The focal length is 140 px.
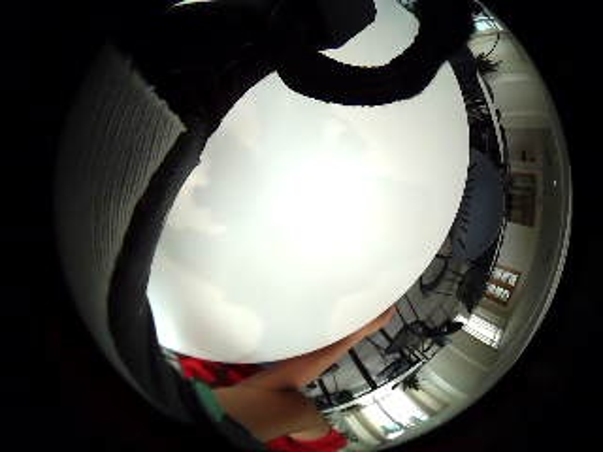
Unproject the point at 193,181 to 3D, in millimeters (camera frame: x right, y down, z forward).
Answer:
(-70, -22, 71)

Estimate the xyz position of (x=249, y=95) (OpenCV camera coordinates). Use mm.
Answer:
(-36, -79, 69)

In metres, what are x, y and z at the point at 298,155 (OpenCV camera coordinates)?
(-0.005, -0.038, 0.081)

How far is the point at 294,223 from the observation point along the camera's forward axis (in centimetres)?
8.9

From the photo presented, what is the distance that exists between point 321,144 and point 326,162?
0.013 m

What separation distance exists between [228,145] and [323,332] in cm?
17.6

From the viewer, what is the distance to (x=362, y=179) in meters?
0.093

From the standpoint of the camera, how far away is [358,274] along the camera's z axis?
110 millimetres

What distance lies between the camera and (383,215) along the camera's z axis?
10.4 centimetres

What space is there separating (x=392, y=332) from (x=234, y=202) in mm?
2748

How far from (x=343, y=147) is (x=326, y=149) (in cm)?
1.2

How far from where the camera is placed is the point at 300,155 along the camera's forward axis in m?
0.082

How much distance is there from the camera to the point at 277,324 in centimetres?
10.1

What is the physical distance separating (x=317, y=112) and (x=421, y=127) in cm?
11.2

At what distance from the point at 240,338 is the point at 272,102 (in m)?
0.189

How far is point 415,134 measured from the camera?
0.325 feet

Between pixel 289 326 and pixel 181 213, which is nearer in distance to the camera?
pixel 181 213

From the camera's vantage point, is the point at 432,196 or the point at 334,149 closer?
the point at 334,149

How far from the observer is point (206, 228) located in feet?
0.253

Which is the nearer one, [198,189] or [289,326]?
[198,189]

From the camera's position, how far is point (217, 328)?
0.295 feet
